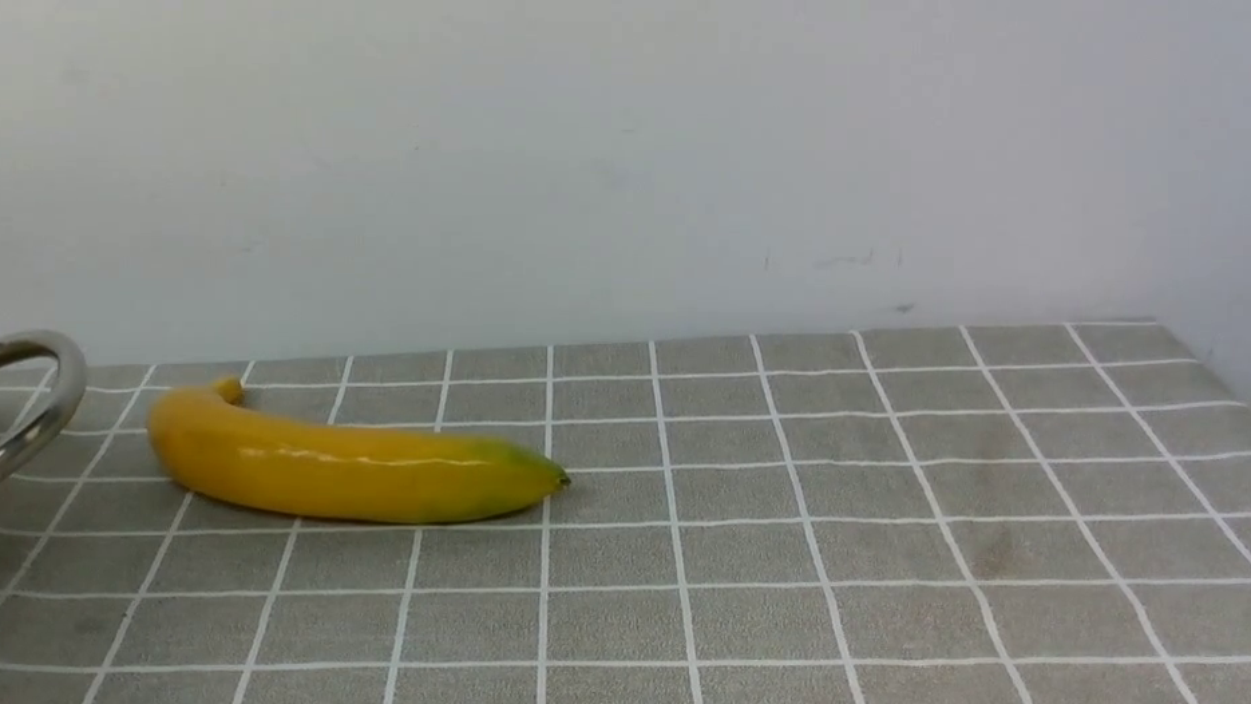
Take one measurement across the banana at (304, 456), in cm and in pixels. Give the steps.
Physical span ~ 16.1 cm
Edges: (147, 421), (524, 507)
Span in pixels = sqrt((524 - 147)**2 + (507 - 421)**2) = 387 px
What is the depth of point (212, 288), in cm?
58.5
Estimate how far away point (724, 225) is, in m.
0.555
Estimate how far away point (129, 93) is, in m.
0.529
